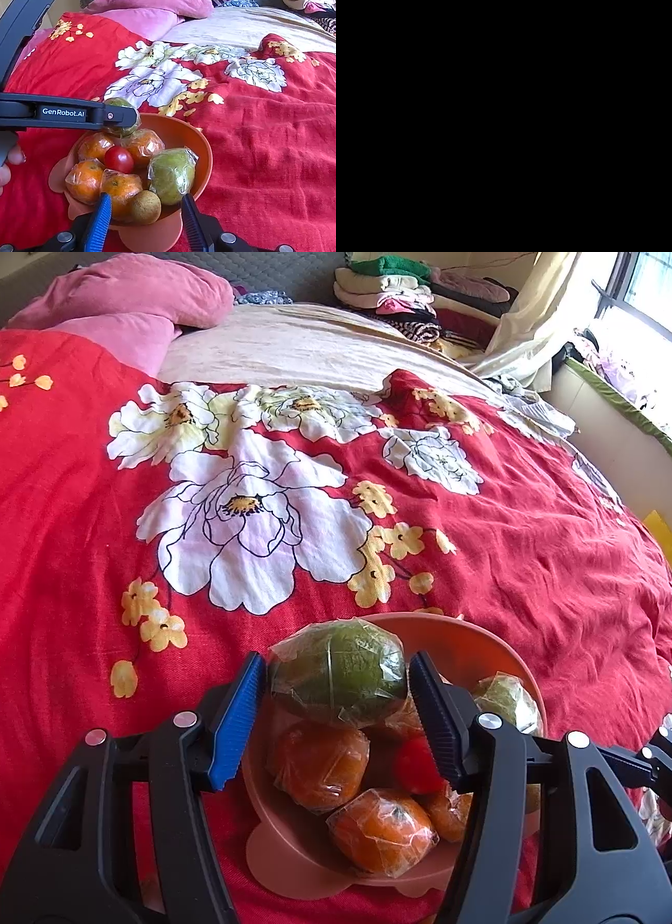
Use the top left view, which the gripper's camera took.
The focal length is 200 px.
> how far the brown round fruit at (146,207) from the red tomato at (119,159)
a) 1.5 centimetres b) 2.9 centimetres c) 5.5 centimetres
c)
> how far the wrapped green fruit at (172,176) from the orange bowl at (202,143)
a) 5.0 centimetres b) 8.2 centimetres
a)
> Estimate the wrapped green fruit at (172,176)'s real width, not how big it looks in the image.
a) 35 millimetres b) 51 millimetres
a)
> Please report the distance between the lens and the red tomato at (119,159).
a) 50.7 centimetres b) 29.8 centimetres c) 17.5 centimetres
c)
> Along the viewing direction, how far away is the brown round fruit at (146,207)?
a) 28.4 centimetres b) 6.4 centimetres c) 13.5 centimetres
c)
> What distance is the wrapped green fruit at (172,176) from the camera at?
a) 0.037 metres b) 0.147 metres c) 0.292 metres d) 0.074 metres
b)
